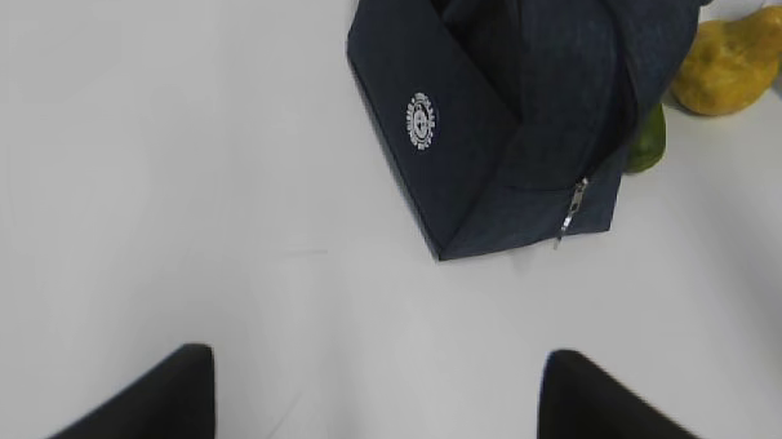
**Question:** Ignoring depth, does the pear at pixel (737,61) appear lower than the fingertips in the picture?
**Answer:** no

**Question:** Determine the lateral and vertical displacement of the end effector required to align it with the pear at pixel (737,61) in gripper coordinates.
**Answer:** 159mm right and 39mm up

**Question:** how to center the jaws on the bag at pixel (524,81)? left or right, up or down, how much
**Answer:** 44mm right and 45mm up

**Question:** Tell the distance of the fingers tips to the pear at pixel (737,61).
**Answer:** 251mm

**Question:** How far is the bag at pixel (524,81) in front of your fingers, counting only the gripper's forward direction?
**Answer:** 92mm

